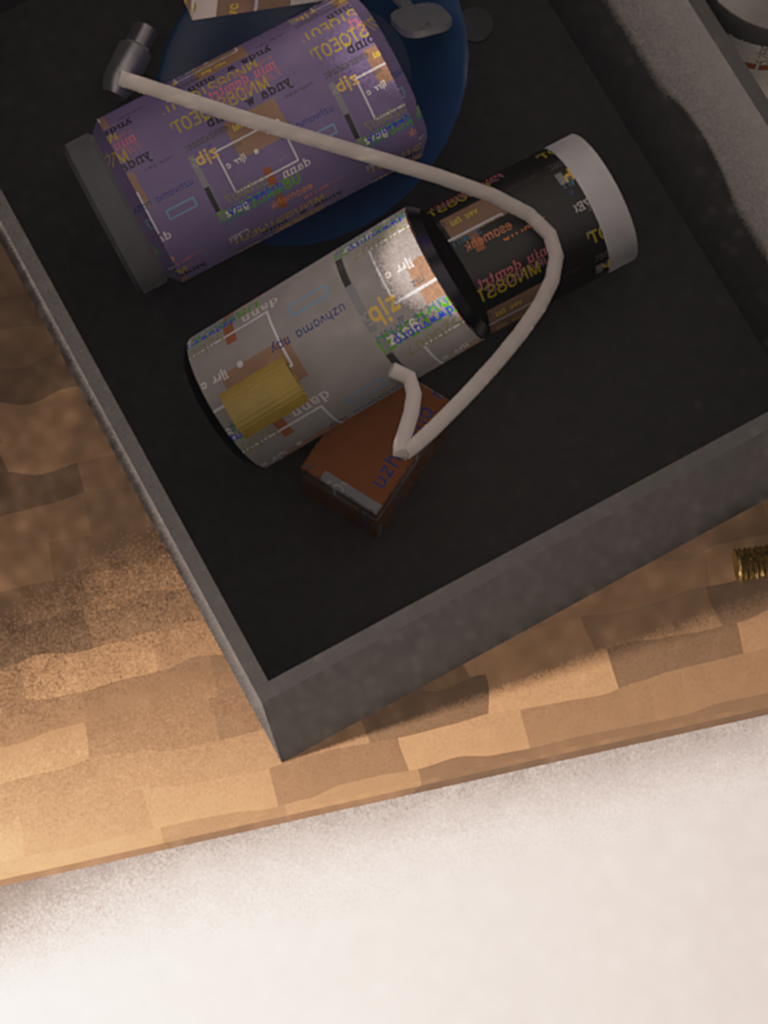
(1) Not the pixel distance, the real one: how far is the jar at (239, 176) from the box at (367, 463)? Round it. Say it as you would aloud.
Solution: fourteen centimetres
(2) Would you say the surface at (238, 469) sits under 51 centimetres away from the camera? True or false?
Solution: false
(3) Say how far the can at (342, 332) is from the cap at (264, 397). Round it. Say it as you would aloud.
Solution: five centimetres
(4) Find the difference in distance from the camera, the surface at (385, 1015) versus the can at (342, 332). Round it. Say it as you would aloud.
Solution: seventy-three centimetres
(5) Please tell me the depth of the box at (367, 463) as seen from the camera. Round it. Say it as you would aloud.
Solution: one hundred three centimetres
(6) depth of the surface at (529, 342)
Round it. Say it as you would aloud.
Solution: one hundred ten centimetres
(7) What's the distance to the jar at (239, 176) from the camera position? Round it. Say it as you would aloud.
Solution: one hundred one centimetres
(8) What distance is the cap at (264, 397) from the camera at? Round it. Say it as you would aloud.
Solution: ninety-six centimetres
